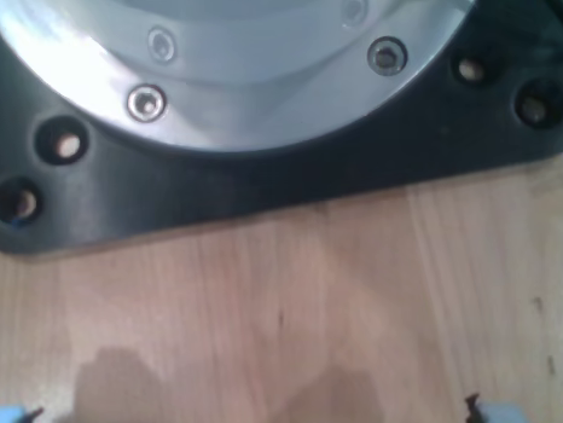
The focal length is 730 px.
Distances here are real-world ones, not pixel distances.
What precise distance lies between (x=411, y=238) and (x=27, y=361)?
9.4cm

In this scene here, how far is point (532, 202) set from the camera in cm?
17.4

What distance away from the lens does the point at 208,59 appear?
0.406 ft

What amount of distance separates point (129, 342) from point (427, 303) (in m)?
0.07

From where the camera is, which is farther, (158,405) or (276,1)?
(158,405)

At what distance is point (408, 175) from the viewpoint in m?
0.17

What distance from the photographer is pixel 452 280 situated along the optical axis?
0.17 m

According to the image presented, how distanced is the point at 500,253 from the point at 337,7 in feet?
0.28

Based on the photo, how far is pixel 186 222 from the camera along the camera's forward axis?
0.17 meters

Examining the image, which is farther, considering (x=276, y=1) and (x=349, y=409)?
(x=349, y=409)

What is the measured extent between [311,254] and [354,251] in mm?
10

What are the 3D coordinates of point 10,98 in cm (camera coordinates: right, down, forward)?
(-6.3, -2.6, 17.2)

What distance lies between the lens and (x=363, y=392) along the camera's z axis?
169mm

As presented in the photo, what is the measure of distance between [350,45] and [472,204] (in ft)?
0.20

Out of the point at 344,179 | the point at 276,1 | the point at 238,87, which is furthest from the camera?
the point at 344,179

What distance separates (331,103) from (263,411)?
0.07 m

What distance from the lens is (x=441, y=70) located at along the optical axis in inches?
6.26

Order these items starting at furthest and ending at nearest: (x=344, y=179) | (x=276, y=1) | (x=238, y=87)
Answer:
(x=344, y=179), (x=238, y=87), (x=276, y=1)

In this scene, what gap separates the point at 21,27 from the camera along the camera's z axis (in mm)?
161

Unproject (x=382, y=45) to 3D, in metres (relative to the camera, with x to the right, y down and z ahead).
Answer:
(0.019, -0.031, 0.141)

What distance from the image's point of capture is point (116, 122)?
157mm

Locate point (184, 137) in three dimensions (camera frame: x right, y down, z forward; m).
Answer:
(-0.021, -0.016, 0.157)
